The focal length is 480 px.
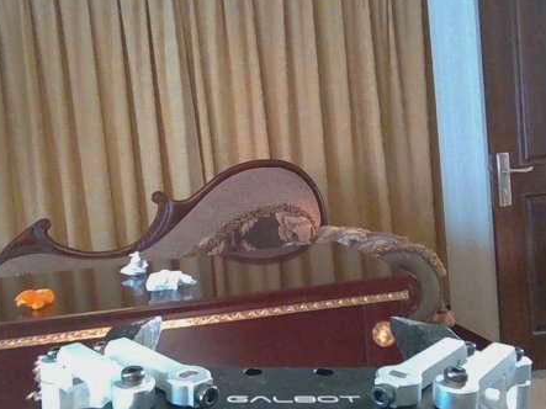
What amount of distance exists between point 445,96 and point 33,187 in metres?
2.316

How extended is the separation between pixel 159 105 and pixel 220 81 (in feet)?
1.267

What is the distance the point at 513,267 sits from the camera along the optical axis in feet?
7.179

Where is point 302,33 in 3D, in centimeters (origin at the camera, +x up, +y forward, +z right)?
(103.9, 296.2, 17.8)

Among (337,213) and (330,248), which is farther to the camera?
(337,213)

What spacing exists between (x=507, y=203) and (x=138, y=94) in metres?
2.007

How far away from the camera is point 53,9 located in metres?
2.695

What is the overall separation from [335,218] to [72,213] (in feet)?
5.172

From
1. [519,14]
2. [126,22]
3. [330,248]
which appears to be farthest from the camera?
[126,22]

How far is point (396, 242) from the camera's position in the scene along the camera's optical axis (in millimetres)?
1625

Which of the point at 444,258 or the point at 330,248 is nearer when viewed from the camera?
the point at 330,248

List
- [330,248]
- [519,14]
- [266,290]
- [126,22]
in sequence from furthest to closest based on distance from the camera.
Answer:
1. [126,22]
2. [519,14]
3. [330,248]
4. [266,290]

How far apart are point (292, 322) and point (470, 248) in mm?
1911

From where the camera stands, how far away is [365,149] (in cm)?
304.3

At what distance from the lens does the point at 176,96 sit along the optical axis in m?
2.783

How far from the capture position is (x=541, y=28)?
2130 millimetres

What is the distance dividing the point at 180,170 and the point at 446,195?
1.489 metres

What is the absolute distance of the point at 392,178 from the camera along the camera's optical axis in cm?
307.6

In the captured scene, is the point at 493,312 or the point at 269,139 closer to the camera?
the point at 493,312

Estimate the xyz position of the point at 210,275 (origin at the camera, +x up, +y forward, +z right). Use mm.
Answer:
(-139, 943, -123)

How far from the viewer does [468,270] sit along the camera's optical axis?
2480 mm

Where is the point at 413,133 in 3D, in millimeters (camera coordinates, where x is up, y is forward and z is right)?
(450, 3111, 890)

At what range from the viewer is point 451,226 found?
2613 millimetres
